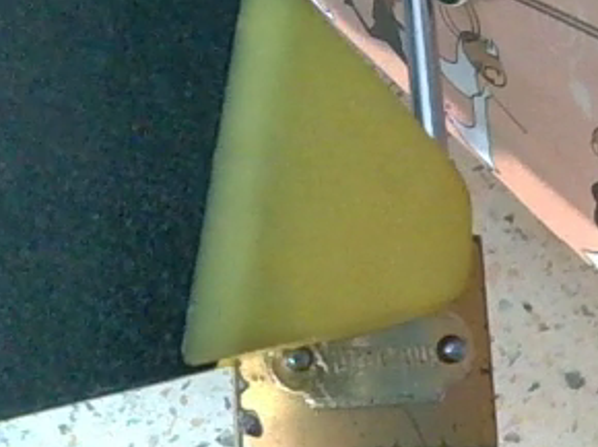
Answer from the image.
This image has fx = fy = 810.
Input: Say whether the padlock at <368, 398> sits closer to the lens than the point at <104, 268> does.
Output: no
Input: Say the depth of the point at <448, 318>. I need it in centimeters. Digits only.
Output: 8.8
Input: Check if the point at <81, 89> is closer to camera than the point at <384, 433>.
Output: yes
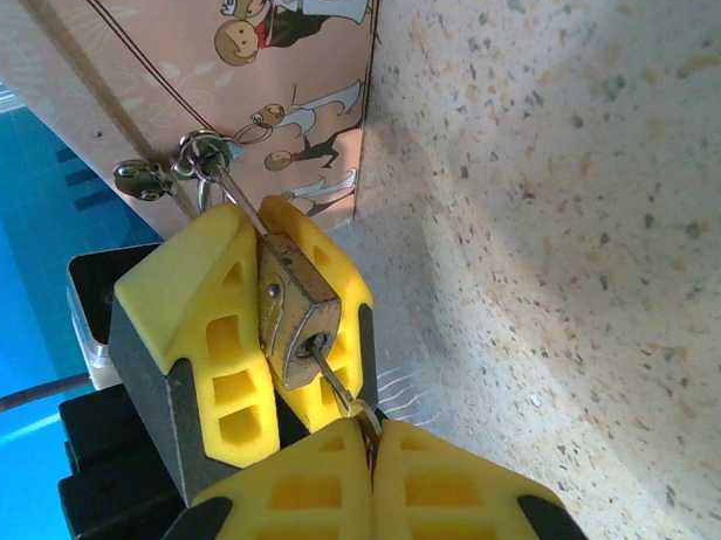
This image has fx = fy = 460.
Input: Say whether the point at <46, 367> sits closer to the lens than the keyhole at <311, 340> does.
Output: no
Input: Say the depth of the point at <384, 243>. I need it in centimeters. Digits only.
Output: 21.1
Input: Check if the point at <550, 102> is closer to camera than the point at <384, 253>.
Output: yes
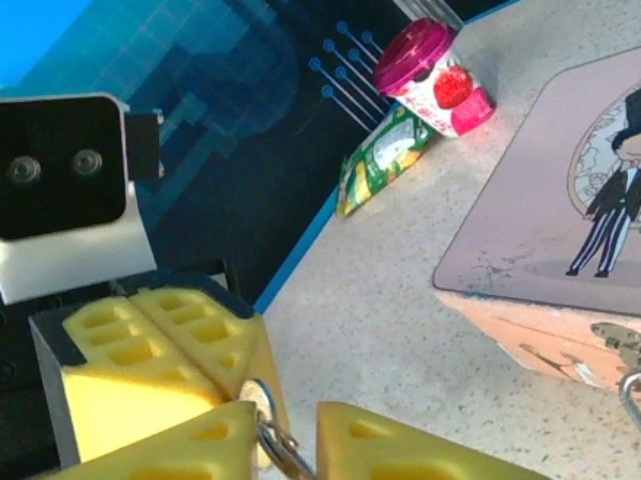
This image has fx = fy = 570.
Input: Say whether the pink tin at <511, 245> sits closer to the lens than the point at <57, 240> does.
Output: no
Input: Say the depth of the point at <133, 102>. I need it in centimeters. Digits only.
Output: 72.0
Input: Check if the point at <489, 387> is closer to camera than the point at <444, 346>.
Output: yes
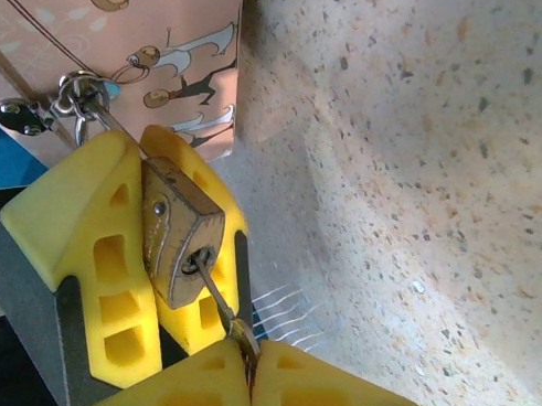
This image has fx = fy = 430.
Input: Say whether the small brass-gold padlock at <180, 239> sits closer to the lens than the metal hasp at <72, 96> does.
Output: yes
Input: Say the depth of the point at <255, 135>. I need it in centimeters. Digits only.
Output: 21.9
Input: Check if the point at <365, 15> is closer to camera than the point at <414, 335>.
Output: yes
